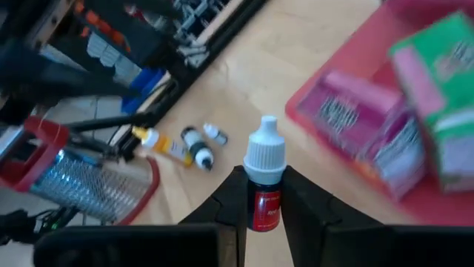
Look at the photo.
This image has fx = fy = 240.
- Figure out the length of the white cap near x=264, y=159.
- Approximately 1 inch.
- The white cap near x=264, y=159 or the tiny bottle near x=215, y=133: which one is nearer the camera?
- It looks like the white cap is nearer.
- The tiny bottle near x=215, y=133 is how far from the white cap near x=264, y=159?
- roughly 12 inches
